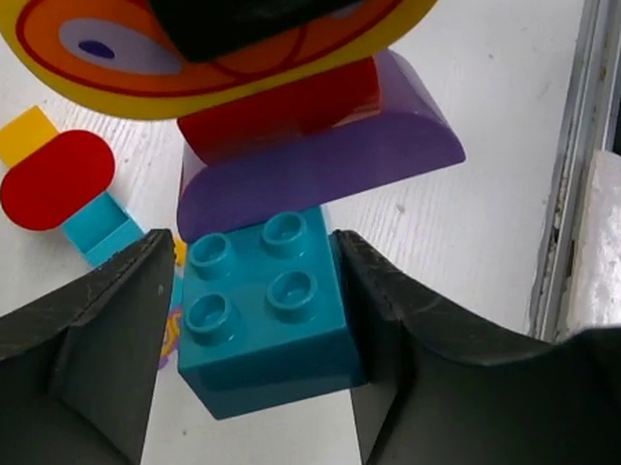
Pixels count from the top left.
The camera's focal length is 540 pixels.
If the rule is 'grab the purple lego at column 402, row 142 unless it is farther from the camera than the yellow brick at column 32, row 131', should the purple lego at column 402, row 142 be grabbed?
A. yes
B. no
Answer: A
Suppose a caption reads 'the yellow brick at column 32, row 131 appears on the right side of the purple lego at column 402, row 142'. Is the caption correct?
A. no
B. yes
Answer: A
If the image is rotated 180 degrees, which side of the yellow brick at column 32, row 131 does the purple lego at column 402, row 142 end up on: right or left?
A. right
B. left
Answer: B
